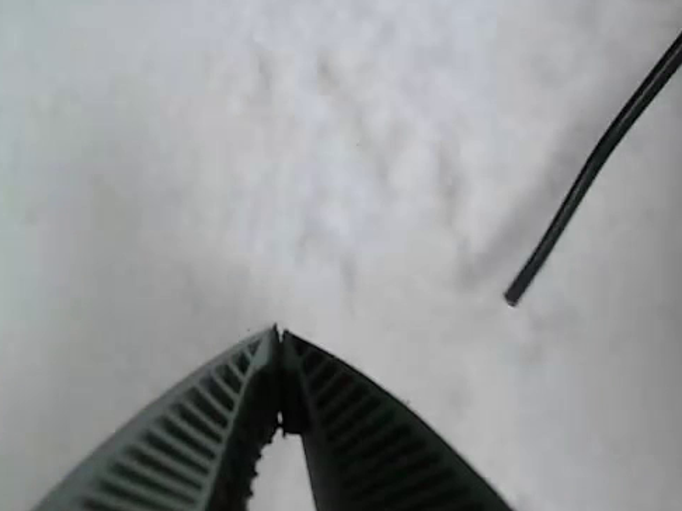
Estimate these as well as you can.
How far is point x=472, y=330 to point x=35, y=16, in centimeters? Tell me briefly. About 19.8 cm, straight-line.
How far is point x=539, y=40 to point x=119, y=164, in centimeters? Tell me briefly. About 13.8 cm, straight-line.
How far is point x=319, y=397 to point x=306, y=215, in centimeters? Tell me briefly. About 8.7 cm, straight-line.
